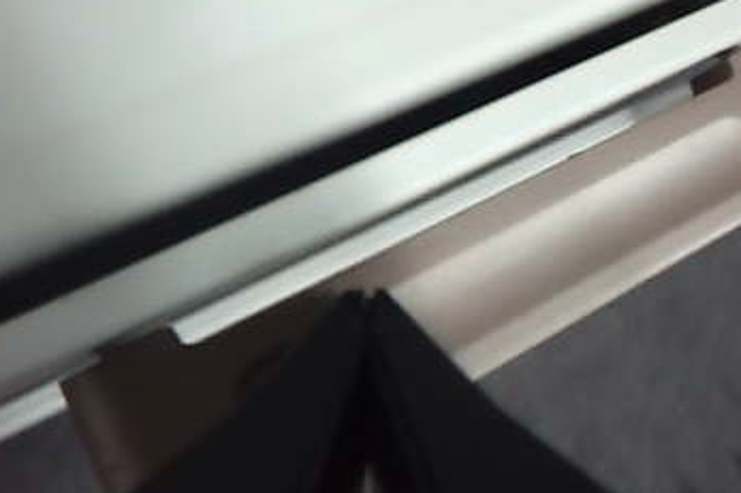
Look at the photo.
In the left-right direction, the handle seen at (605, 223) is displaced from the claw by 35 mm right.
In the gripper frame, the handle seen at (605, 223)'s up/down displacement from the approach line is 7 mm up.
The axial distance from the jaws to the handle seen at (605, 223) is 25 mm.
